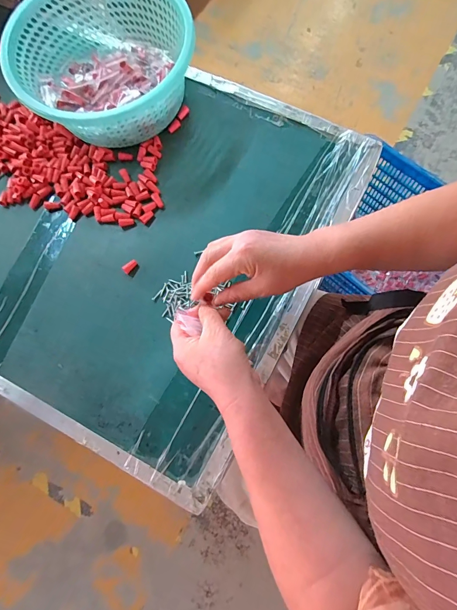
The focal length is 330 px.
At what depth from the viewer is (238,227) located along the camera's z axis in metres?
0.509

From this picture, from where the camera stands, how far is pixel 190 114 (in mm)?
577

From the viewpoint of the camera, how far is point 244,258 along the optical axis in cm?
33.5

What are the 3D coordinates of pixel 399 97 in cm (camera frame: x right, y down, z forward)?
(76.8, -92.2, 148.8)

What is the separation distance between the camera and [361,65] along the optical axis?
1.555 meters

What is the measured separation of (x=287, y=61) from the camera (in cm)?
163.2

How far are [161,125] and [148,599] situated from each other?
1.292m

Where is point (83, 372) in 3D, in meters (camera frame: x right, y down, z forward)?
(-0.201, 0.096, 0.470)

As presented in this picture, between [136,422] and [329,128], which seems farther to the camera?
[329,128]

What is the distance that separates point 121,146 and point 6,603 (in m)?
1.396

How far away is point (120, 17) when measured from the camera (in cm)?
58.1

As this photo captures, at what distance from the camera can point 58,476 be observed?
3.775ft

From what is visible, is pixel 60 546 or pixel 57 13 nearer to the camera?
pixel 57 13

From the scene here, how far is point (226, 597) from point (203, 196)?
3.828 ft

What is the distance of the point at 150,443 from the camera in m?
0.437

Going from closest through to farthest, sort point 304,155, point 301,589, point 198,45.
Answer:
point 301,589
point 304,155
point 198,45

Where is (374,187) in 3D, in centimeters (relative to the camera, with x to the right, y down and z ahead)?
(51.8, -41.1, 117.0)

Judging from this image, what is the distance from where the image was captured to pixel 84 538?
107.5 centimetres

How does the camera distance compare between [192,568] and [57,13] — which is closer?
[57,13]

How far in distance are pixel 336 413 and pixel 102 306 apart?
349 mm

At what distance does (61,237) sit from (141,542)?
0.999m

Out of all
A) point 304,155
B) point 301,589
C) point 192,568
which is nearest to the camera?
point 301,589

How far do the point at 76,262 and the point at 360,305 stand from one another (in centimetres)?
43.9
